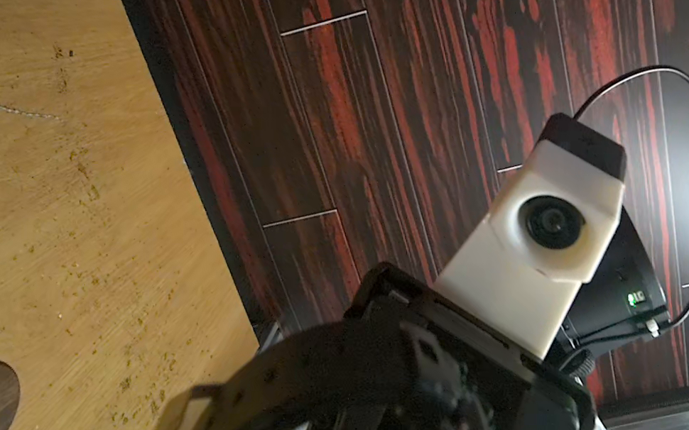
From the look of it, pixel (444, 377) is 4 in from the camera.
Depth-wise, of pixel (3, 401) and pixel (107, 400), the nearer is pixel (3, 401).
Between pixel (687, 405) and pixel (92, 340), the object deeper in the scene is pixel (687, 405).
Pixel (403, 10) appears at a camera distance of 22 in.
The segment joining pixel (444, 377) and pixel (3, 401) has a length of 12 in.
Pixel (111, 264) has a depth from the camera of 20 in.
